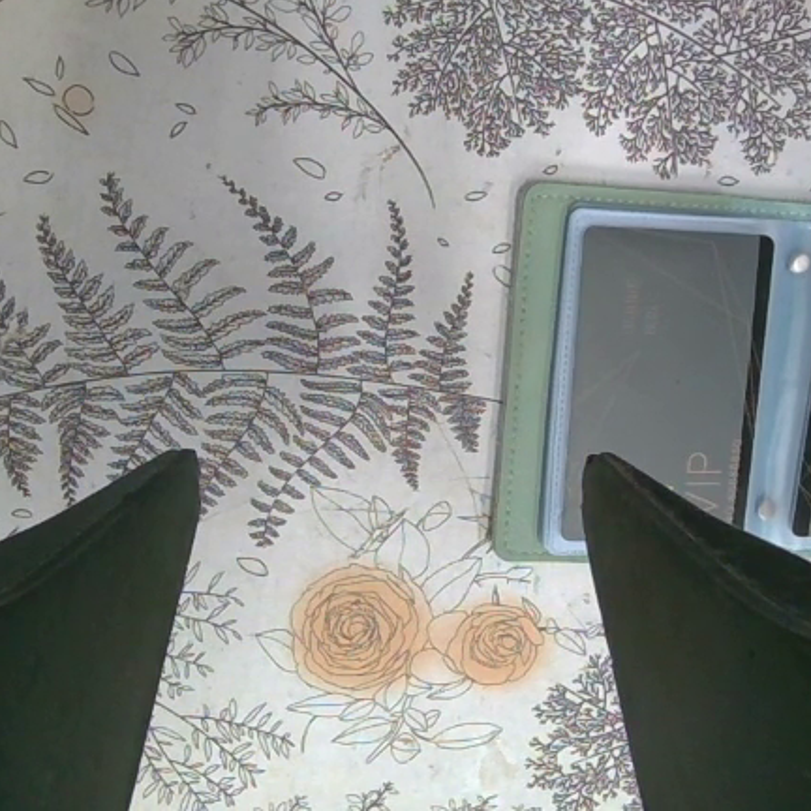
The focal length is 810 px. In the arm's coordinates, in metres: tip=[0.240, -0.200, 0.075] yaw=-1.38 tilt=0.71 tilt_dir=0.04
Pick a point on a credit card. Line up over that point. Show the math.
Credit card: pixel (673, 290)
Where the gripper would land: (360, 394)
Gap right in the picture ≈ 0.082 m
Gap up in the picture ≈ 0.029 m
Picture right, in the arm's axes = (cos(yaw), sin(yaw)) = (cos(-1.38), sin(-1.38)) = (0.190, -0.982)
Picture up, in the arm's axes = (-sin(yaw), cos(yaw)) = (0.982, 0.190)
Move = gap right · picture right + gap up · picture up = 0.082 · (0.190, -0.982) + 0.029 · (0.982, 0.190) = (0.044, -0.075) m
Goal = tip + move = (0.240, -0.200) + (0.044, -0.075) = (0.284, -0.275) m
Length of the move = √(0.044² + (-0.075)²) = 0.087 m
Lined up to begin with (within 0.02 m)? 0.087 ≥ 0.02, so no
